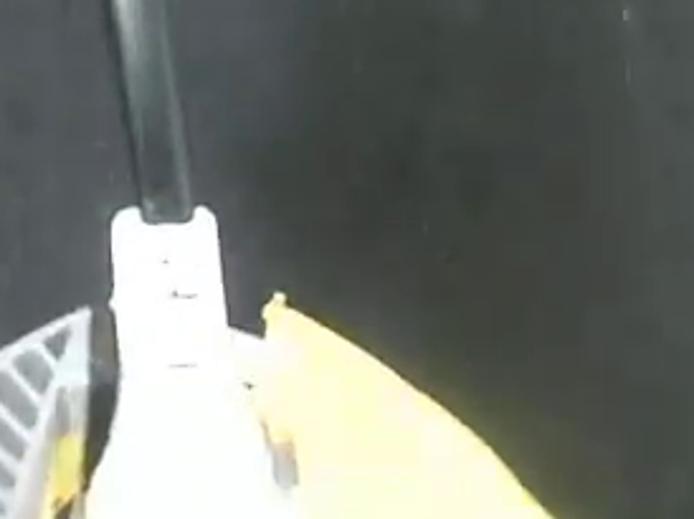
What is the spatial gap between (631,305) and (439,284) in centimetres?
5.0

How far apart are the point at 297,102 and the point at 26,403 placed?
144 millimetres

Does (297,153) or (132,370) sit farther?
(297,153)

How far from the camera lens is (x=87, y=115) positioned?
225mm

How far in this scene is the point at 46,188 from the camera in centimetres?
22.3

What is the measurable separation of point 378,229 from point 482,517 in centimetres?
15.7

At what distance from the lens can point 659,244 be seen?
0.925 feet

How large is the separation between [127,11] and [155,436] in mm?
43

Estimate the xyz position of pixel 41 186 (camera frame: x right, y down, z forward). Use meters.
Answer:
(-0.060, -0.014, 0.222)

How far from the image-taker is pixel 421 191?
256 mm

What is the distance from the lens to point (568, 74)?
27.0cm

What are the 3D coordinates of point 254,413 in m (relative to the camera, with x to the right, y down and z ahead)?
(-0.009, 0.016, 0.118)

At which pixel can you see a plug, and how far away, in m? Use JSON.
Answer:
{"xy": [183, 462], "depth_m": 0.117}

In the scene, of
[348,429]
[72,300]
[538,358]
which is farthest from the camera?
[538,358]

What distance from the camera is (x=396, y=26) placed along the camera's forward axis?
25.2cm

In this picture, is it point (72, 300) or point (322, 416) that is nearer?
point (322, 416)

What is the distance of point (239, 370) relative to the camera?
120 mm

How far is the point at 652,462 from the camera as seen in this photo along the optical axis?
28.5 cm
